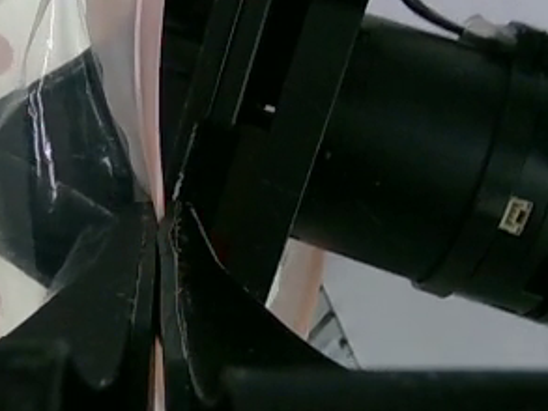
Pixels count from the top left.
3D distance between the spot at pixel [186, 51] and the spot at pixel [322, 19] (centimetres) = 3.0
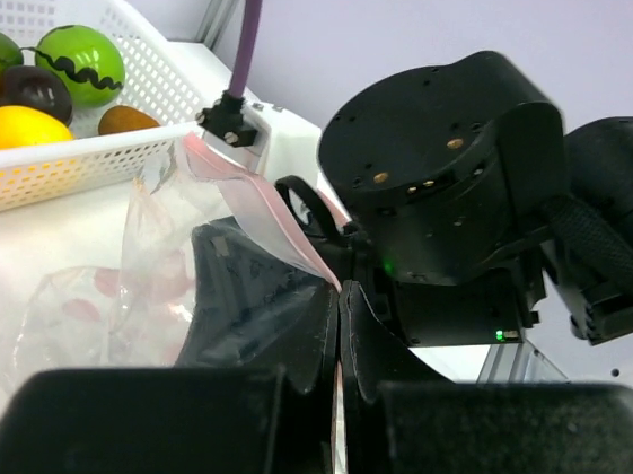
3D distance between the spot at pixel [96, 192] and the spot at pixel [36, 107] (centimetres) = 8.9
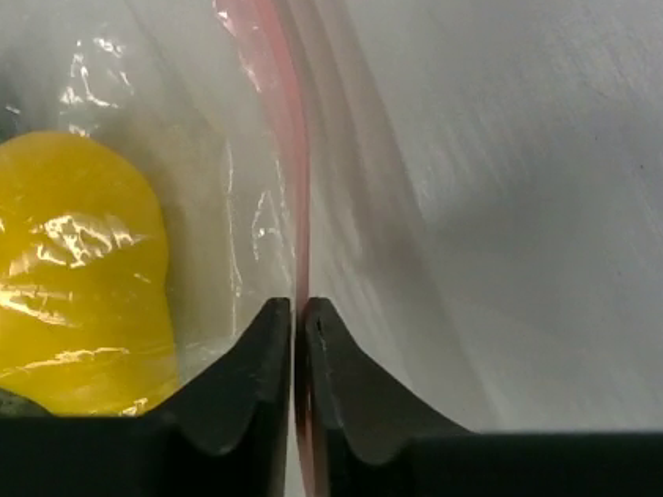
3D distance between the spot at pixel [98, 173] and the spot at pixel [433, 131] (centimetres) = 8.4
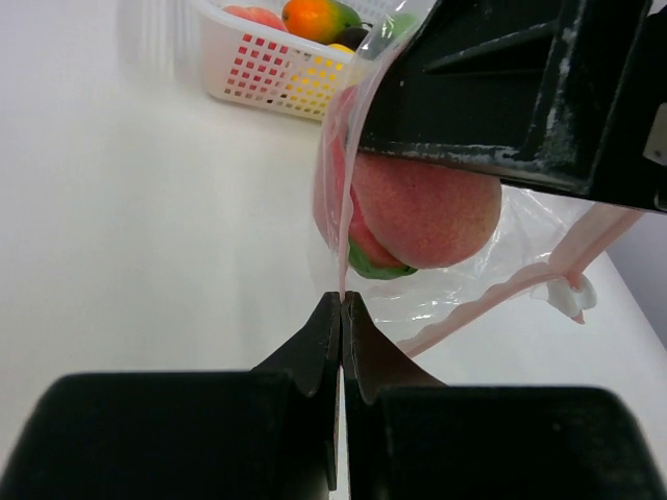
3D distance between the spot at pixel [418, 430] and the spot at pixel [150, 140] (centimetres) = 36.4
